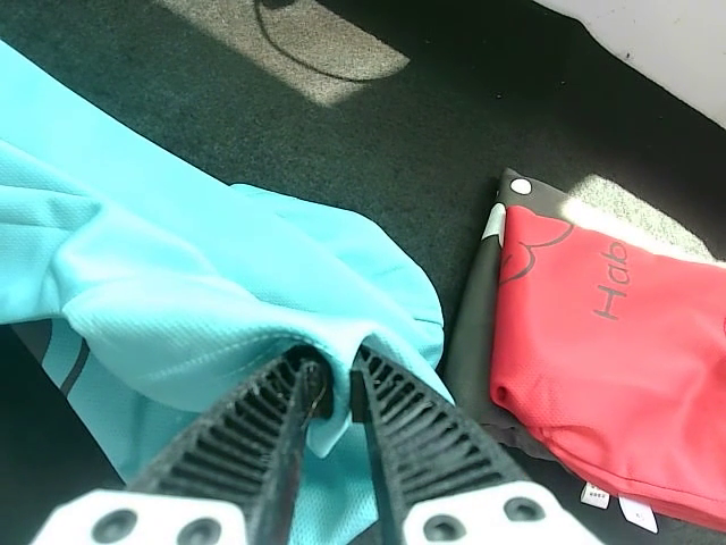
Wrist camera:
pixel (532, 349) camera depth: 0.230 m.
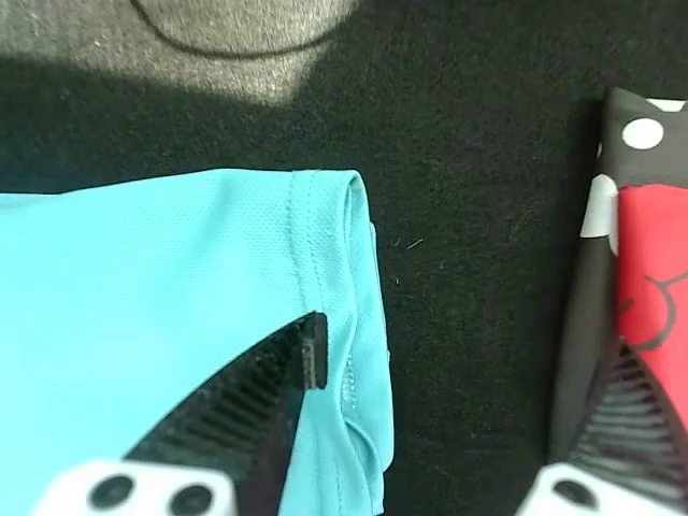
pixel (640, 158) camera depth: 0.160 m.
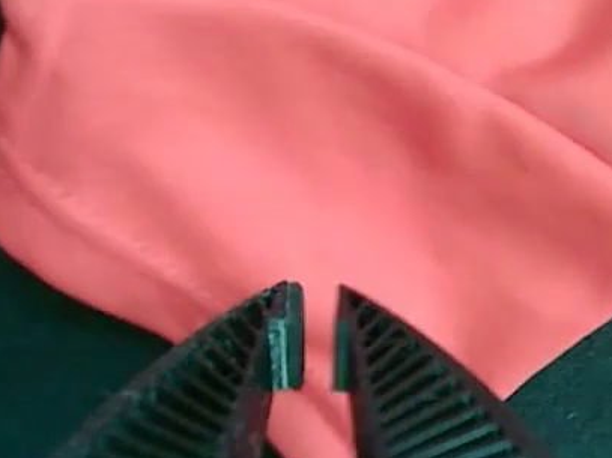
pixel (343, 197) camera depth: 0.143 m.
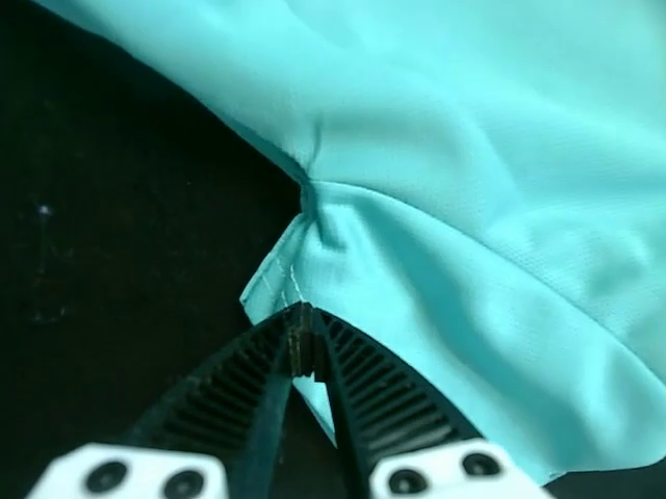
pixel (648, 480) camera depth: 0.171 m.
